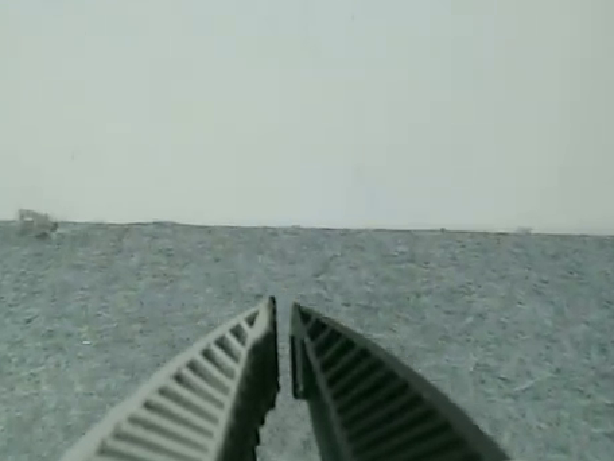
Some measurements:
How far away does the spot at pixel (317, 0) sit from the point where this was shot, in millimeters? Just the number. 405
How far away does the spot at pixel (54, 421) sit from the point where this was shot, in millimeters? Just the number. 314
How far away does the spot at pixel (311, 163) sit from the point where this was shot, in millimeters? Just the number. 470
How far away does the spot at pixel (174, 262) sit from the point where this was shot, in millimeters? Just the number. 428
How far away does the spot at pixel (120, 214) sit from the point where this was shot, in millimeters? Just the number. 510
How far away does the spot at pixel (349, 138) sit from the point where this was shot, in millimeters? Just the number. 457
